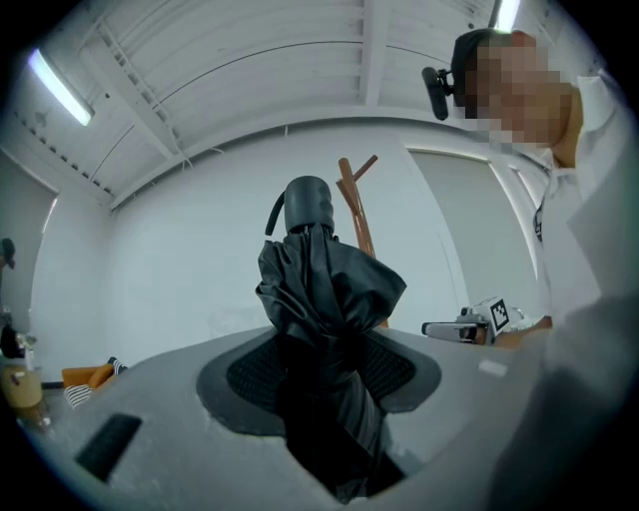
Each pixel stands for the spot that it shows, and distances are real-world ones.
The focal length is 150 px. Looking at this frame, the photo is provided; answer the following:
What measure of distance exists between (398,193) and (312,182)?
98.2 centimetres

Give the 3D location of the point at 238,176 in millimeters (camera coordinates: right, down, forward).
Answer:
(-671, -627, 1066)

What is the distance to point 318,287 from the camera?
9.8 centimetres

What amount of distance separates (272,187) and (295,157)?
1.092 feet

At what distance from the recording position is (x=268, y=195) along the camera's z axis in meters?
0.97

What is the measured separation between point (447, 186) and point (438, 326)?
56.68 inches

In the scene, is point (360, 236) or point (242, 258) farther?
point (242, 258)

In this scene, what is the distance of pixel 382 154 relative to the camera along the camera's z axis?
1012mm

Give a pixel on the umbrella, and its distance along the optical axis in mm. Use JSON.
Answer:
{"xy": [325, 289], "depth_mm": 97}

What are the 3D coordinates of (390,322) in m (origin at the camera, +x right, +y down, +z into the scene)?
(0.348, 0.347, 0.666)

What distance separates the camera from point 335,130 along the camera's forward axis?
3.759 ft

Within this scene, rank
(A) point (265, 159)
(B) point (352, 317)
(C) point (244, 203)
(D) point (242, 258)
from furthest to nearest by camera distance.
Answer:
1. (A) point (265, 159)
2. (C) point (244, 203)
3. (D) point (242, 258)
4. (B) point (352, 317)

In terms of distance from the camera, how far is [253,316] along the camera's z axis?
52.0cm

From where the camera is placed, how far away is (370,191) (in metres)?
0.91

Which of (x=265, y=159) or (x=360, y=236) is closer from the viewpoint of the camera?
(x=360, y=236)

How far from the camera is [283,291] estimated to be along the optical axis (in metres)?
0.10

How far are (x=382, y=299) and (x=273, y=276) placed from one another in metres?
0.08

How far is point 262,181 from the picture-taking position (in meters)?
1.02
